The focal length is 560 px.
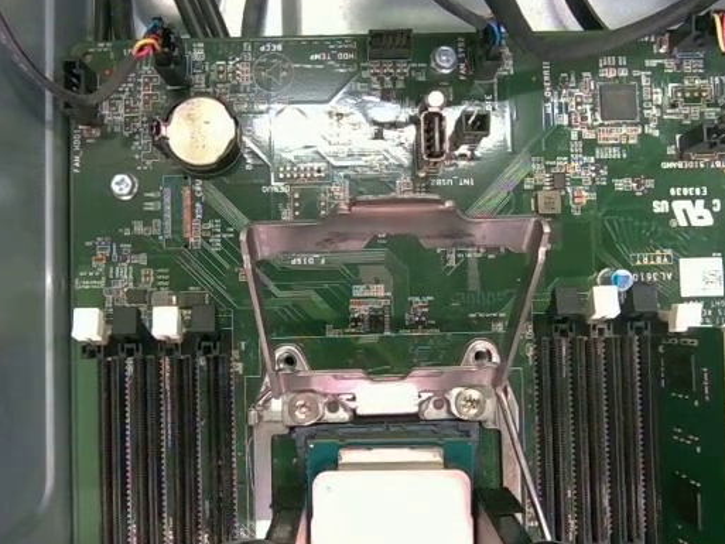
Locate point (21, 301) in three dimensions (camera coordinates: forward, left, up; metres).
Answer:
(0.144, 0.089, -0.008)

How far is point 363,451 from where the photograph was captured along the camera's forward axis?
15.0 cm

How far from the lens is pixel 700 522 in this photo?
13.7 centimetres

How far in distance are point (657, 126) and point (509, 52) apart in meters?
0.050

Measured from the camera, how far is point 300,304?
0.163 meters

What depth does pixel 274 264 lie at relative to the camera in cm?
16.4

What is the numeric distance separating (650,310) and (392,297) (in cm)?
6.9

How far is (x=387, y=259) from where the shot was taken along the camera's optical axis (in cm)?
16.5

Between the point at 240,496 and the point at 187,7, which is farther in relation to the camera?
the point at 187,7

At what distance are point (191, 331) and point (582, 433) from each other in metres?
0.114

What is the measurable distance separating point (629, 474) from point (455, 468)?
5.3cm

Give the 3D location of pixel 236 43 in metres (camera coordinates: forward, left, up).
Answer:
(0.169, 0.038, 0.068)

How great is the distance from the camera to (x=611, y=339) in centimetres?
15.8

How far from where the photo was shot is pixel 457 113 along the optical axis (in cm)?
16.8

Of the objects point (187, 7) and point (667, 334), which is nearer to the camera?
point (667, 334)

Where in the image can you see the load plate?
(390, 229)

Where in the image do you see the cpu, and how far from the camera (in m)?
(390, 533), 0.142 m

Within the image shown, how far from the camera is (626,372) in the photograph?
0.522ft

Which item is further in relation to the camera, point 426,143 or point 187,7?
point 187,7
